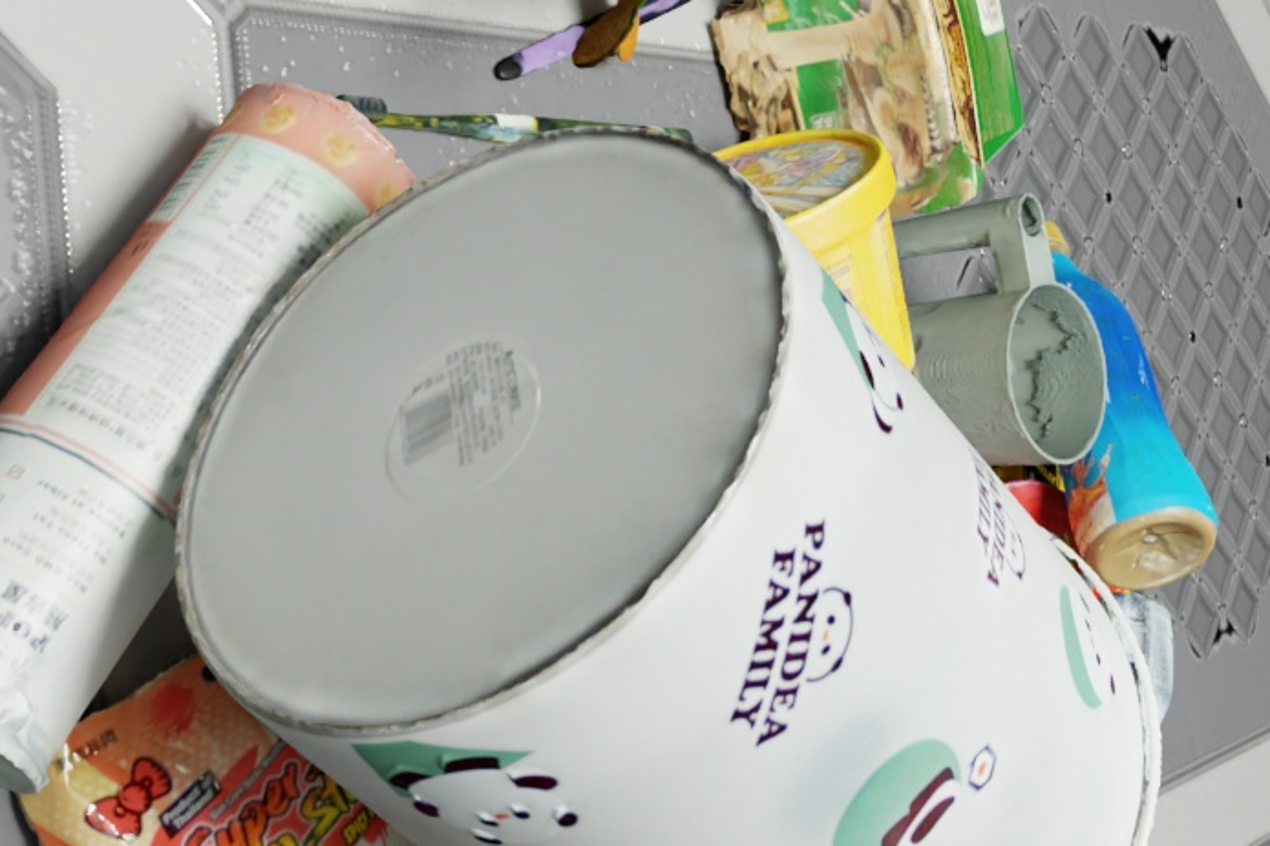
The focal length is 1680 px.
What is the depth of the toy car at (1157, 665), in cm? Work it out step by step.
Opposite edges: (1113, 595), (1161, 731)
Actual size across the view: about 6.7 cm
Size in pixels = sqrt((1161 - 1113)^2 + (731 - 595)^2) = 144 px
Distance = focal length * actual size / size in pixels = 1680 * 6.7 / 144 = 78.2 cm
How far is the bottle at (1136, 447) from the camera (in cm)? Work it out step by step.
Opposite edges: (1048, 223), (1197, 568)
Actual size across the view: about 18.9 cm
Size in pixels = sqrt((1197 - 1048)^2 + (568 - 223)^2) = 376 px
Distance = focal length * actual size / size in pixels = 1680 * 18.9 / 376 = 84.4 cm
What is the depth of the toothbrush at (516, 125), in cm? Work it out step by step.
Opposite edges: (354, 107), (694, 141)
Actual size across the view: about 13.4 cm
Size in pixels = sqrt((694 - 354)^2 + (141 - 107)^2) = 342 px
Distance = focal length * actual size / size in pixels = 1680 * 13.4 / 342 = 65.8 cm
